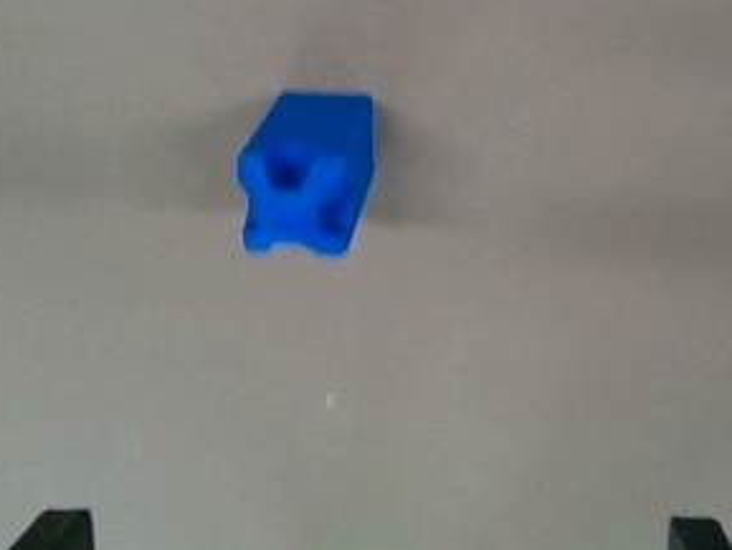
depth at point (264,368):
54.9 centimeters
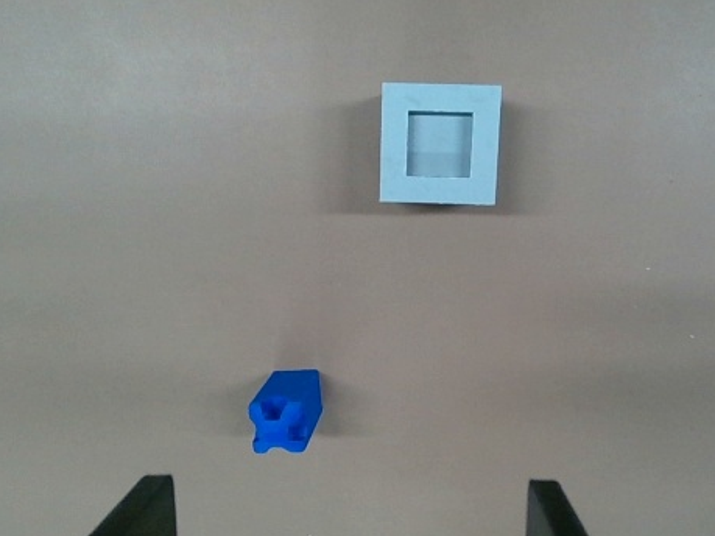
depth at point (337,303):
56.8 centimeters
